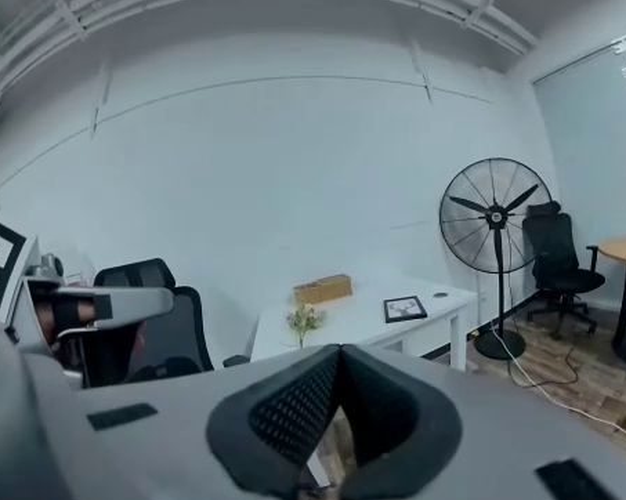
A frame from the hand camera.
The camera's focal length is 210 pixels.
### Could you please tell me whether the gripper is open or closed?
Closed, with the fingertips touching

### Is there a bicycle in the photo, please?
No

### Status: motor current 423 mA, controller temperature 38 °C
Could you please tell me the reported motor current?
423 mA

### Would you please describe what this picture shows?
A gripper is in front of a white desk with a tan box, a framed item and a small plant, in a white-walled room with a large black fan and office chairs.

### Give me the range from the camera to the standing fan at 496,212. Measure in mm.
979 mm

